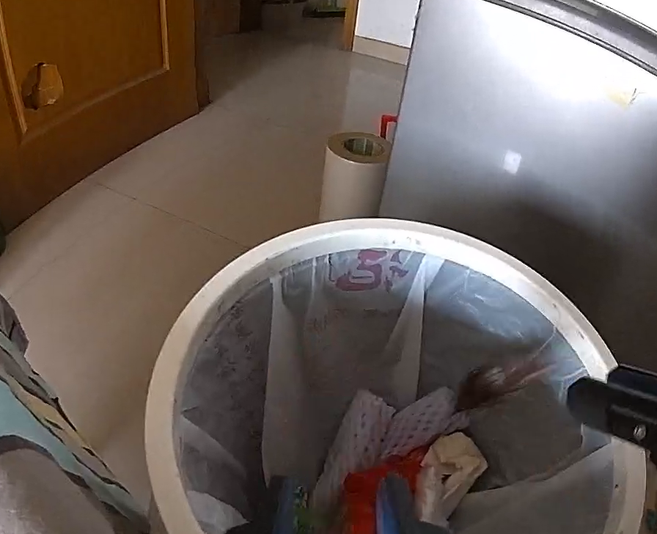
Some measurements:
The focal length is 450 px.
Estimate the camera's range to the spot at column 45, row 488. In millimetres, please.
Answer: I'd estimate 111 mm.
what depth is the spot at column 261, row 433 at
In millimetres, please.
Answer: 281 mm, roughly.
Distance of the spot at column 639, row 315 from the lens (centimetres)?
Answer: Somewhere near 47.5 cm.
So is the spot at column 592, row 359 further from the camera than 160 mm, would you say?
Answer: yes
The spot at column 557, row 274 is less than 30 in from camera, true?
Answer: yes
